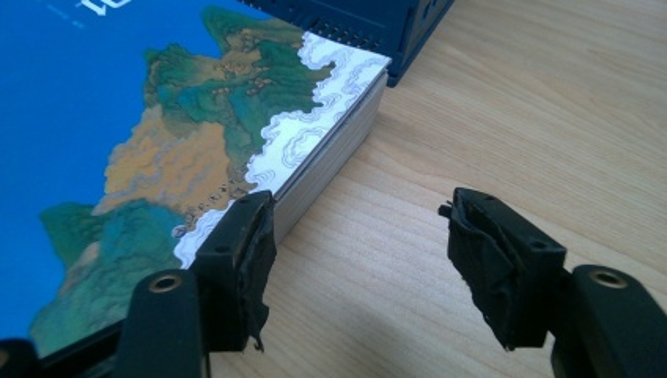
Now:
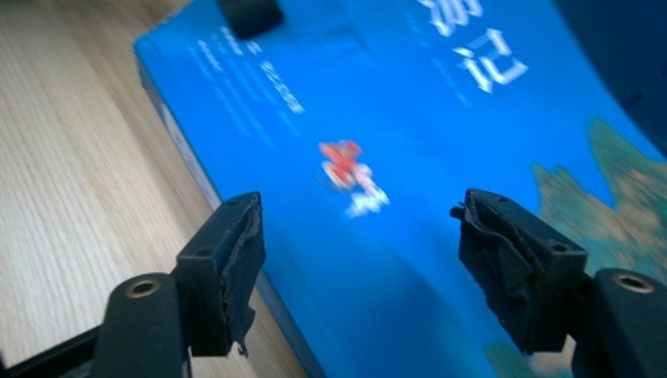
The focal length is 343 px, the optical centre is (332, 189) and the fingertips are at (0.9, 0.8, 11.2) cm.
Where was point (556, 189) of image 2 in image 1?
[163, 61]
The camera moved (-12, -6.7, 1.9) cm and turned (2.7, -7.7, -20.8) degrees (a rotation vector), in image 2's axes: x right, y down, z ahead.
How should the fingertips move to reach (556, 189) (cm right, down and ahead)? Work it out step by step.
Same point in image 1: (163, 61)
Lens distortion: small
Corrected for the turn = (163, 61) rotated by (-2.7, 7.7, 20.8) degrees = (268, 44)
Shift in x = 268 - 556 = -288 px
Pixels from centre = 268 - 332 = -64 px
Depth = (focal length · move right - pixels from centre · move ahead) / shift = (343 · (-12) - (-64) · 1.9) / (-288) = (-4116 - (-121.6)) / (-288) = -3994.4 / (-288) = 13.9 cm
Right of the camera = (x - centre x) · depth / focal length = (556 - 332) · 13.9 / 343 = 9.1 cm
Down from the camera = (y - centre y) · depth / focal length = (189 - 189) · 13.9 / 343 = 0.0 cm
Offset = (right, down, depth) - fingertips = (9.1, 0.0, 13.9) - (0.9, 0.8, 11.2) = (8.2, -0.8, 2.7) cm
Is that point where the fingertips would close? no
